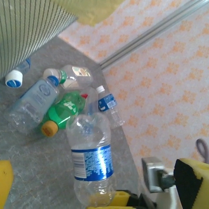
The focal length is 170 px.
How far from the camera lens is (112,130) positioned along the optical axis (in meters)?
0.648

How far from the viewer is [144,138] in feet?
2.485

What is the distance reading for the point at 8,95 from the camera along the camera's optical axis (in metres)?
0.327

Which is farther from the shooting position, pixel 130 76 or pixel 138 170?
pixel 130 76

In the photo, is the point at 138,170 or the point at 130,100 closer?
the point at 138,170

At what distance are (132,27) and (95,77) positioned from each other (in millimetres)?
276

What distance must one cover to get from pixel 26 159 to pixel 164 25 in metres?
0.775

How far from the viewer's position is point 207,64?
68.8cm

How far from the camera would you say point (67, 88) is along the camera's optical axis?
0.499 metres

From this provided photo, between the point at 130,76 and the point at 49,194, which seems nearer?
the point at 49,194

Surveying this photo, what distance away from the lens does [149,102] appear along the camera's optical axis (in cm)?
77.6

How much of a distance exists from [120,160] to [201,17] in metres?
0.661

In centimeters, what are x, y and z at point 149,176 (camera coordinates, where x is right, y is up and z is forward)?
(6.0, -9.7, 23.5)

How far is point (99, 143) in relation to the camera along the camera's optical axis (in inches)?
8.83

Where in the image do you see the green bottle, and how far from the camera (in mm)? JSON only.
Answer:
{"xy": [67, 108], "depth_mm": 374}

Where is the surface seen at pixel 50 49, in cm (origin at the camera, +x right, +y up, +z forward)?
(-17.3, 17.5, 53.5)

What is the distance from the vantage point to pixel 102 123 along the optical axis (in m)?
0.237

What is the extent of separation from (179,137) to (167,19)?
0.511m
